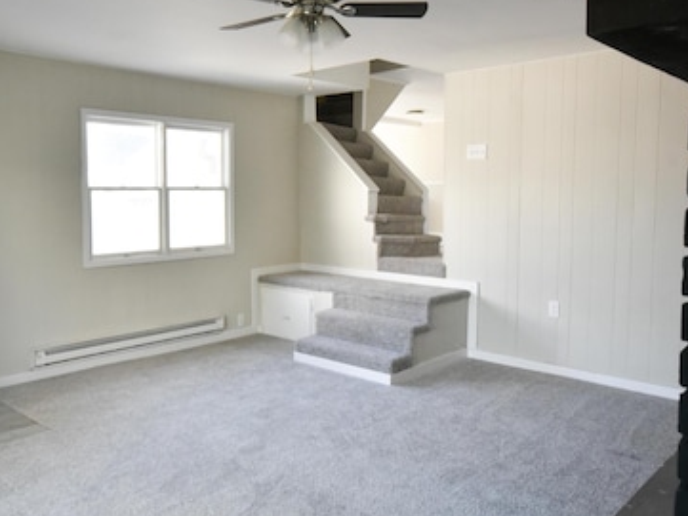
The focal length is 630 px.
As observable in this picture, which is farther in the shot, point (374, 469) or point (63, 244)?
point (63, 244)

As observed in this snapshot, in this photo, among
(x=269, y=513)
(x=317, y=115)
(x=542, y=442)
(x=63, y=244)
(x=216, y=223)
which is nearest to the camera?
(x=269, y=513)

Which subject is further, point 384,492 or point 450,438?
point 450,438

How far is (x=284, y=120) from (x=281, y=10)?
294cm

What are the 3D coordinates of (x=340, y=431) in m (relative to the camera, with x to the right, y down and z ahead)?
(-0.04, 0.99, 3.73)

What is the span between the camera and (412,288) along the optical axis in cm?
547

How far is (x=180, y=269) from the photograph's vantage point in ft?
17.8

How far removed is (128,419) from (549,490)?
2.34 meters

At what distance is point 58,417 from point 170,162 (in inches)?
92.9

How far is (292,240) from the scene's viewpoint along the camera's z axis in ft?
21.3

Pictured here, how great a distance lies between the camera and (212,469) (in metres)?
3.18

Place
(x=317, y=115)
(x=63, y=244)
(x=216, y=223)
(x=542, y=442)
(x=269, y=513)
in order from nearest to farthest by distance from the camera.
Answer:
(x=269, y=513)
(x=542, y=442)
(x=63, y=244)
(x=216, y=223)
(x=317, y=115)

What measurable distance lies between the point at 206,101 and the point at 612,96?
323cm

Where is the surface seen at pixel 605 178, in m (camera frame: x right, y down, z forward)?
(1.83, -0.58, 4.67)

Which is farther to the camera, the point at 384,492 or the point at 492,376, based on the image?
the point at 492,376

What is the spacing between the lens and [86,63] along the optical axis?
15.0 feet

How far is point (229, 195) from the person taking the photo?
575 centimetres

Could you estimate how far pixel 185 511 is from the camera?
277 cm

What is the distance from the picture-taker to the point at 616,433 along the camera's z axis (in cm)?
386

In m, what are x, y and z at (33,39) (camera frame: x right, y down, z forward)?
(-1.98, -1.40, 3.81)

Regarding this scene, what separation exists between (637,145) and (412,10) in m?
2.48

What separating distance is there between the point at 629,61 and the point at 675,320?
177 centimetres

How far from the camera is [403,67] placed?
212 inches
